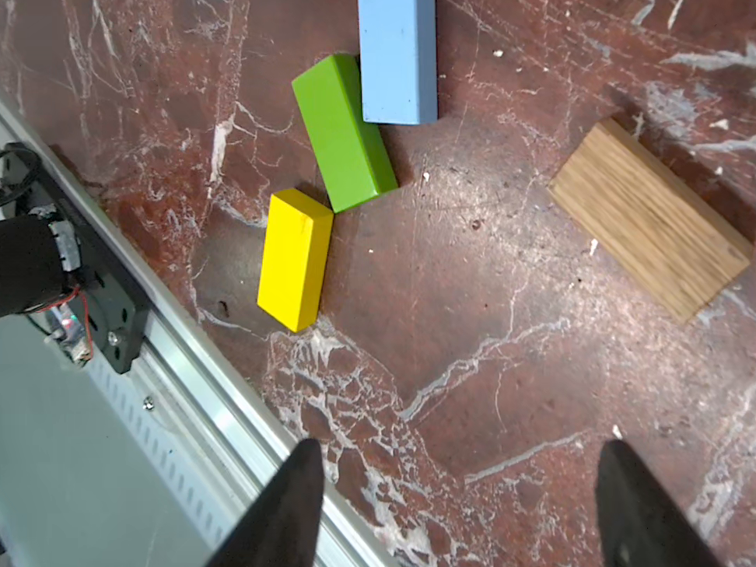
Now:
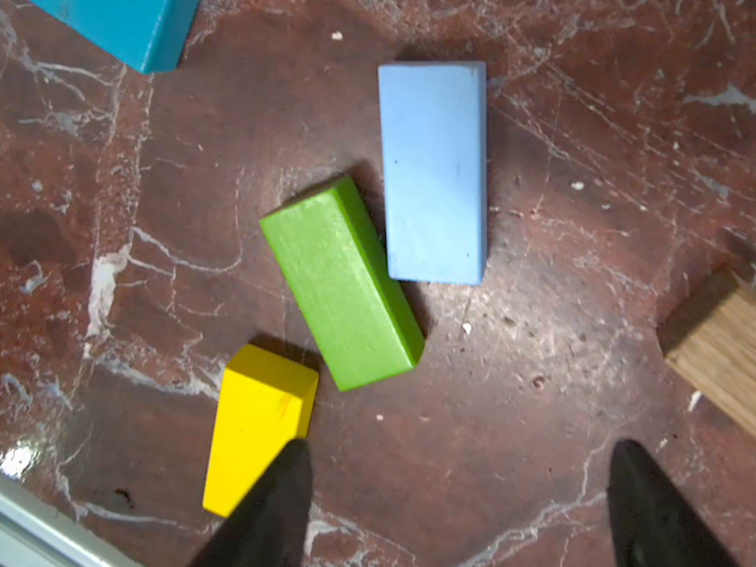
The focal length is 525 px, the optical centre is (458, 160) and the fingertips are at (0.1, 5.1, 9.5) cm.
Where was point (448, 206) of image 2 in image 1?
[396, 61]
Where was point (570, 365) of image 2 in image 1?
[497, 210]
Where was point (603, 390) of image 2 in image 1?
[522, 233]
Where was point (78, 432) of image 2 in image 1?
[202, 254]
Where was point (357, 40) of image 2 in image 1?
out of view
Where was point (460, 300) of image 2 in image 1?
[421, 151]
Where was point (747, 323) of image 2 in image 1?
[606, 153]
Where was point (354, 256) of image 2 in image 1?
[343, 105]
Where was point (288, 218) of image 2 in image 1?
[306, 77]
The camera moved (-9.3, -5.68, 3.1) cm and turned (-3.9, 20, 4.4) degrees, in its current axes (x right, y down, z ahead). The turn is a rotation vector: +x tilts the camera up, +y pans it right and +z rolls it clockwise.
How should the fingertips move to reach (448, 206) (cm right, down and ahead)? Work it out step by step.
Match in image 1: (396, 61)
Lens distortion: small
Without the rotation = (396, 61) rotated by (3.9, -20, -4.4) degrees = (180, 23)
Parallax in x = 180 − 448 = -268 px
Pixels from centre = 180 − 458 = -278 px
Depth = (focal length × move right − pixels from centre × move ahead) / parallax = (525 × (-9.3) − (-278) × 3.1) / (-268) = (-4882.5 − (-861.8)) / (-268) = -4020.7 / (-268) = 15.0 cm
Right of the camera = (x − centre x) × depth / focal length = (448 − 458) × 15.0 / 525 = -0.3 cm
Down from the camera = (y − centre y) × depth / focal length = (206 − 160) × 15.0 / 525 = 1.3 cm
From the fingertips = (right, down, depth) − fingertips = (-0.3, 1.3, 15.0) − (0.1, 5.1, 9.5) = (-0.4, -3.8, 5.5) cm
Between the fingers? no
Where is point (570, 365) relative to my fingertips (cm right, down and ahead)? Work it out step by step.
Match in image 1: (497, 210)
Lens distortion: small
Without the rotation = (497, 210) rotated by (3.9, -20, -4.4) degrees = (313, 179)
Parallax in x = 313 − 570 = -257 px
Pixels from centre = 313 − 458 = -145 px
Depth = (focal length × move right − pixels from centre × move ahead) / parallax = (525 × (-9.3) − (-145) × 3.1) / (-257) = (-4882.5 − (-449.5)) / (-257) = -4433 / (-257) = 17.2 cm
Right of the camera ≈ 3.7 cm
Down from the camera ≈ 6.3 cm
From the fingertips = (right, down, depth) − fingertips = (3.7, 6.3, 17.2) − (0.1, 5.1, 9.5) = (3.6, 1.2, 7.7) cm
Between the fingers? no
